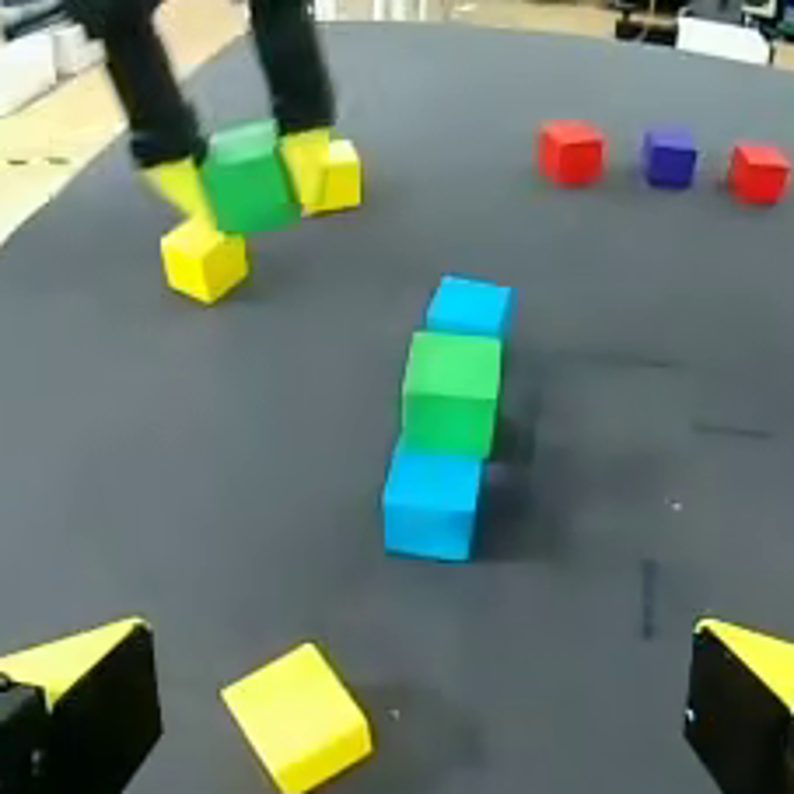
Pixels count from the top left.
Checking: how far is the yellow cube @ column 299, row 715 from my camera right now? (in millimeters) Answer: 181 millimeters.
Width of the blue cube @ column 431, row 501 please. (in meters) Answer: 0.029 meters.
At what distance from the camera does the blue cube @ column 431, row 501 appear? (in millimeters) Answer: 236 millimeters.
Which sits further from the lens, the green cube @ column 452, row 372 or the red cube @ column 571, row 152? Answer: The red cube.
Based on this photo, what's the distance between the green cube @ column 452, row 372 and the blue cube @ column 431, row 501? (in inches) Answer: 1.7 inches.
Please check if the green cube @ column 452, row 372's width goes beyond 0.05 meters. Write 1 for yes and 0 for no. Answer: 0
